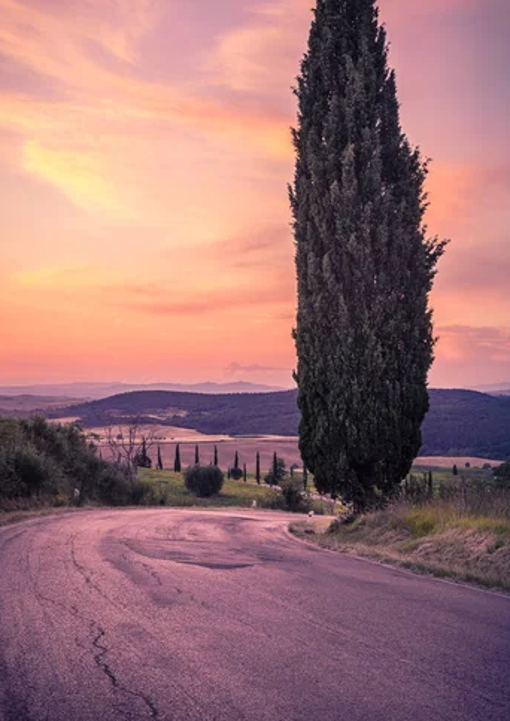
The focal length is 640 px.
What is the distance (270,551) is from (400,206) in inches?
411

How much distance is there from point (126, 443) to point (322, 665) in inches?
2978

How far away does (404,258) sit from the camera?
18.4 m

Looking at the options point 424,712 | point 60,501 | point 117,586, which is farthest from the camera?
point 60,501

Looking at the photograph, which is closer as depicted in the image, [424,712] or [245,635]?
[424,712]

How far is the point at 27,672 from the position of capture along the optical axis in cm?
532

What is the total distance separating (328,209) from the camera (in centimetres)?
1883

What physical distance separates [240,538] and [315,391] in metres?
4.99

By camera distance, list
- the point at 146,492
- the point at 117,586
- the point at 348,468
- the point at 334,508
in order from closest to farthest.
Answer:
the point at 117,586 → the point at 348,468 → the point at 146,492 → the point at 334,508

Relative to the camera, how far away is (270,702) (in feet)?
15.1

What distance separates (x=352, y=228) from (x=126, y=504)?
29984mm

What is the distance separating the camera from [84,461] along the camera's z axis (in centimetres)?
3973

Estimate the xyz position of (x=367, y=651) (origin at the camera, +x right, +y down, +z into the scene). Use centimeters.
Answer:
(102, 264, 584)

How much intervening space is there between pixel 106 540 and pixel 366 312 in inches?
357

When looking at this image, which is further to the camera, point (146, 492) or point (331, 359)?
point (146, 492)

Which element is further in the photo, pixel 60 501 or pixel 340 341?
pixel 60 501

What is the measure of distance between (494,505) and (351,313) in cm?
695

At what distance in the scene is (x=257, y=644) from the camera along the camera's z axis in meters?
6.07

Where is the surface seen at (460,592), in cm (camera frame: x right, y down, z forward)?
(283, 320, 886)

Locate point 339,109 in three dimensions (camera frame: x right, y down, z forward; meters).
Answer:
(2.54, -7.57, 18.96)

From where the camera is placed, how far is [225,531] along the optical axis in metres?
18.4

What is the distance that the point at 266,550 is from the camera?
1370 cm

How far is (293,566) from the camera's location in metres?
11.1
